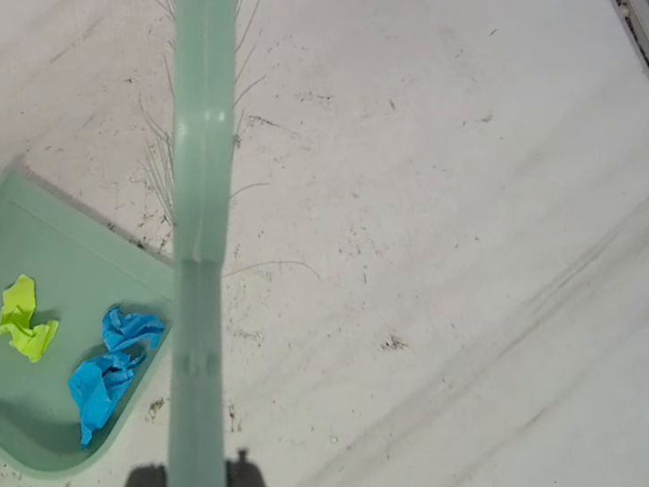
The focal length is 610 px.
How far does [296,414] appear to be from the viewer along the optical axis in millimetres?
356

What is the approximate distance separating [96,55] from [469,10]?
253 mm

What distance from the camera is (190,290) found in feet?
0.306

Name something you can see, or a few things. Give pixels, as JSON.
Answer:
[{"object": "brush", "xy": [205, 48]}]

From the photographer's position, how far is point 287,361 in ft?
1.185

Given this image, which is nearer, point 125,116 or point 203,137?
point 203,137

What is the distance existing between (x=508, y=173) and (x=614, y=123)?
0.071 meters

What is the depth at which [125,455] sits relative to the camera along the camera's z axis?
341 mm

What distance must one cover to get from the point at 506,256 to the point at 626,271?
0.063 m

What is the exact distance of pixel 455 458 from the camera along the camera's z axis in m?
0.361

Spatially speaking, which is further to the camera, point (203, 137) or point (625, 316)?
point (625, 316)

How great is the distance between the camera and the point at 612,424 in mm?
373

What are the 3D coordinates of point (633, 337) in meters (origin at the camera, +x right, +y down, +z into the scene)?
(0.159, 0.043, 0.383)

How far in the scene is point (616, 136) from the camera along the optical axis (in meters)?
0.408

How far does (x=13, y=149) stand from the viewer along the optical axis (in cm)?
36.9

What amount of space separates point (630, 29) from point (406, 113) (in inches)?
6.05

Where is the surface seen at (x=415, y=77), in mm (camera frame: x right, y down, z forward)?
(56, -102, 405)
